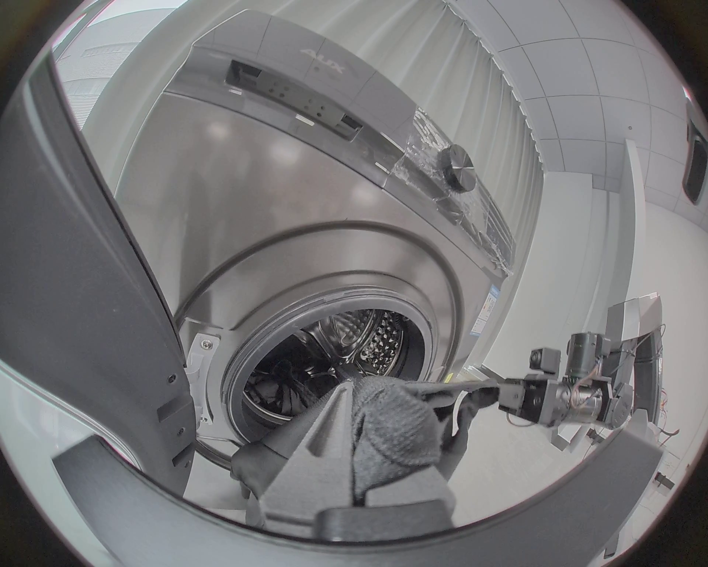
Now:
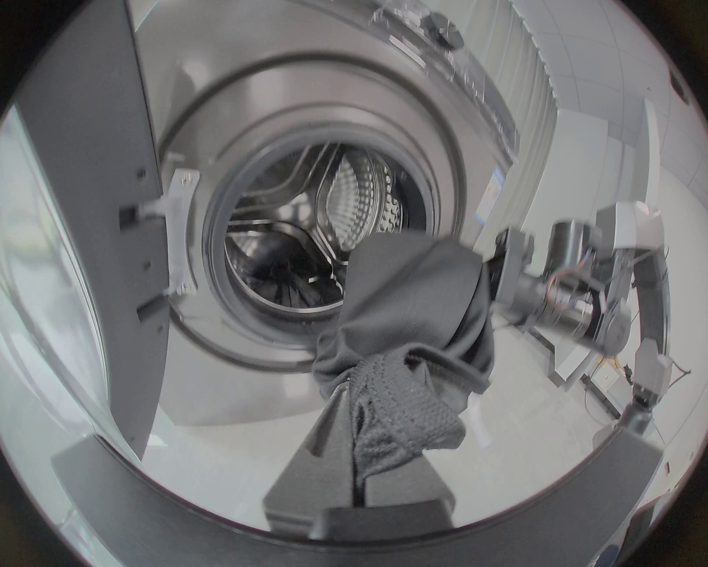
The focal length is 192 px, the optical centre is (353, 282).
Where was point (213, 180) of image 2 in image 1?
[232, 346]
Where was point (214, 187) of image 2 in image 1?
[233, 352]
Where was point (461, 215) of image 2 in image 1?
[457, 337]
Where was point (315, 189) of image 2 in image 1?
hidden
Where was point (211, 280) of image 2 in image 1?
[227, 417]
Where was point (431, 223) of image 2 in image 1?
[429, 354]
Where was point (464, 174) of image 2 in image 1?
[462, 305]
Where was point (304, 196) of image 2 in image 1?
hidden
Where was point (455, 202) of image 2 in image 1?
[452, 329]
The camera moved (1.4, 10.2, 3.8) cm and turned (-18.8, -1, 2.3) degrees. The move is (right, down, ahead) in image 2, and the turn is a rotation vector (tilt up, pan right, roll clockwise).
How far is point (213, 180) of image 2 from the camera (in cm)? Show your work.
In image 1: (232, 346)
Lens distortion: too large to triangulate
Estimated depth ≈ 13.5 cm
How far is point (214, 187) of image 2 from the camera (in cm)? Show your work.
In image 1: (233, 352)
Lens distortion: too large to triangulate
Estimated depth ≈ 13.8 cm
